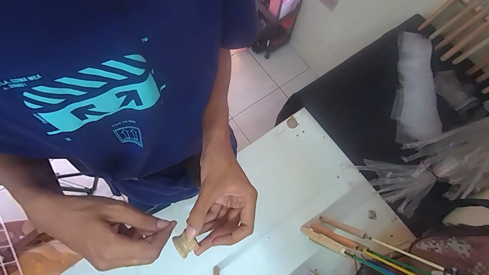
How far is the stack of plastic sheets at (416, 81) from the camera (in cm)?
73.5
